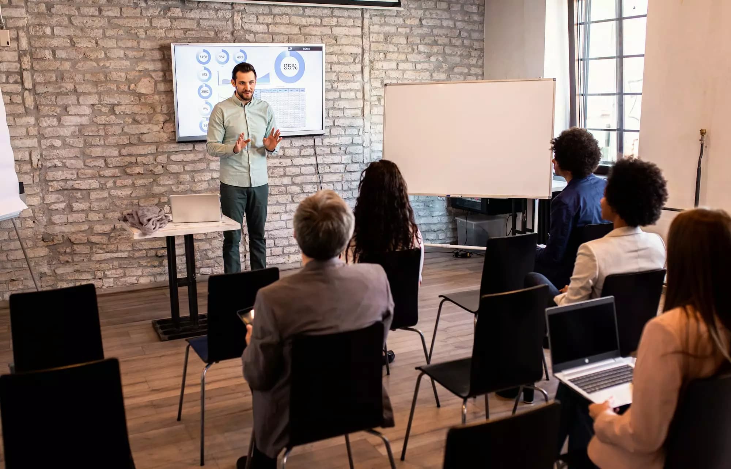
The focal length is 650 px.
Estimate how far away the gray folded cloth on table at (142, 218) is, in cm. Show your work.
Opposite edges: (120, 218), (171, 219)
True span ≈ 32.0 cm
Span in the image = √((171 − 120)² + (219 − 218)²) = 51 px
Distance = focal length × true span ÷ span in the image = 650 × 32.0 ÷ 51 = 407.8 cm
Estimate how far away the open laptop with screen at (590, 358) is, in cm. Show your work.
Opposite edges: (612, 296), (612, 407)
True span ≈ 34.6 cm
Span in the image = 407 − 296 = 111 px
Distance = focal length × true span ÷ span in the image = 650 × 34.6 ÷ 111 = 202.6 cm
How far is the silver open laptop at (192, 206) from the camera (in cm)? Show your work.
Opposite edges: (171, 209), (220, 207)
True span ≈ 31.9 cm
Span in the image = √((220 − 171)² + (209 − 207)²) = 49 px
Distance = focal length × true span ÷ span in the image = 650 × 31.9 ÷ 49 = 423.2 cm
